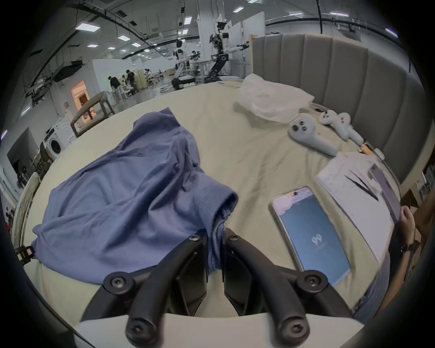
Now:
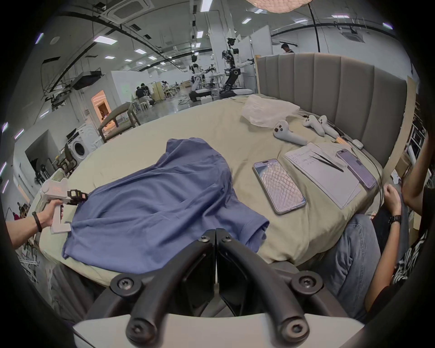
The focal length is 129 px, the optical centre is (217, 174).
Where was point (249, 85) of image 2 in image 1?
[236, 73]
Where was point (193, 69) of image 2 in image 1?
[177, 55]
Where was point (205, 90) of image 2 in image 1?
[189, 77]
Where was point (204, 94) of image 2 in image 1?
[187, 81]
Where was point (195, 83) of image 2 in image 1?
[178, 70]
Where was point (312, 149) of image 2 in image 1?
[345, 164]
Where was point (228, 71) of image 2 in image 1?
[215, 57]
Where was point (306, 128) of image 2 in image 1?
[324, 127]
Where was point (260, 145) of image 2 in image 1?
[275, 154]
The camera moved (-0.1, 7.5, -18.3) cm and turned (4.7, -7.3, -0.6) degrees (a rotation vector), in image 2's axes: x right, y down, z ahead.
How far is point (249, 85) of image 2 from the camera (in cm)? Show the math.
In image 1: (236, 73)
Lens distortion: too large to triangulate
Depth ≈ 325.5 cm
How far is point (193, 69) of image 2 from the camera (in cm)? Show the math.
In image 1: (177, 55)
Lens distortion: too large to triangulate
Depth ≈ 299.9 cm
